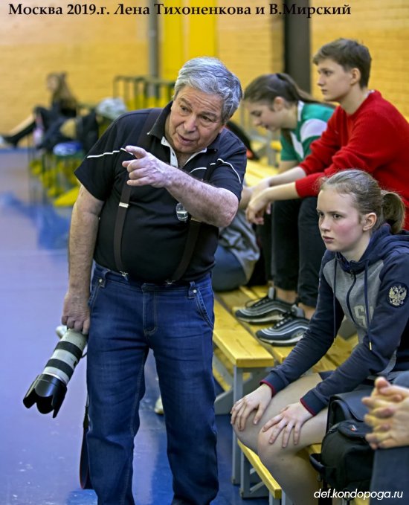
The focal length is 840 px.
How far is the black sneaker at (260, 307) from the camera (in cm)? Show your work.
Edge pixels: (236, 317), (275, 290)
Physical span across the view ~ 22.2 cm
Span in pixels = sqrt((275 - 236)**2 + (317 - 290)**2) = 47 px
Distance = focal length * physical span / span in pixels = 840 * 22.2 / 47 = 396.8 cm
